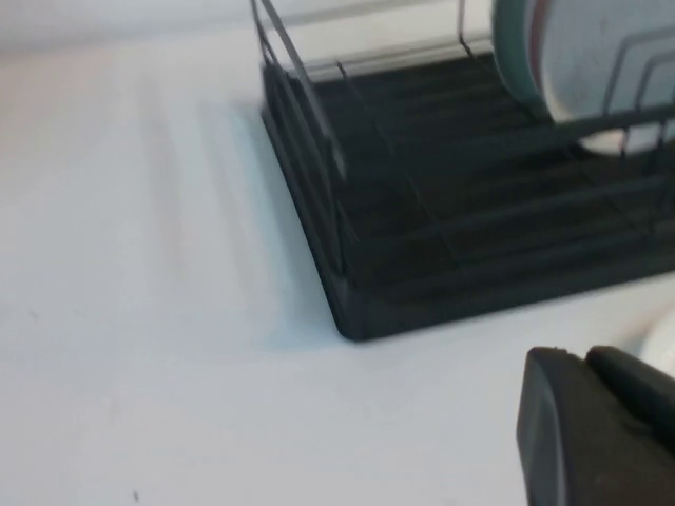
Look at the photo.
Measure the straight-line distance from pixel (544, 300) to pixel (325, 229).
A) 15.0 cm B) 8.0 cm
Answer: A
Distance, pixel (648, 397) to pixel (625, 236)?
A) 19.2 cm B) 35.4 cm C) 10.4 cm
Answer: B
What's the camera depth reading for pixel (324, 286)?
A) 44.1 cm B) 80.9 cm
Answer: A
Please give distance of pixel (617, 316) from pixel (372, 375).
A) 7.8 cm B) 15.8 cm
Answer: B
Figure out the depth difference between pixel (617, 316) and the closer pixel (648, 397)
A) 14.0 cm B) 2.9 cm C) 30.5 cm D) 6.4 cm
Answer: C
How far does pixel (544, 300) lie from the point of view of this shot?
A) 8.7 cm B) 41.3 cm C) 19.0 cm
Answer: B
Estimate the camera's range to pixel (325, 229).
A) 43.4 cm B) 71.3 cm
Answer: A
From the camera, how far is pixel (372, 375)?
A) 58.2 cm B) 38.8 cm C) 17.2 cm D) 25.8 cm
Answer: B
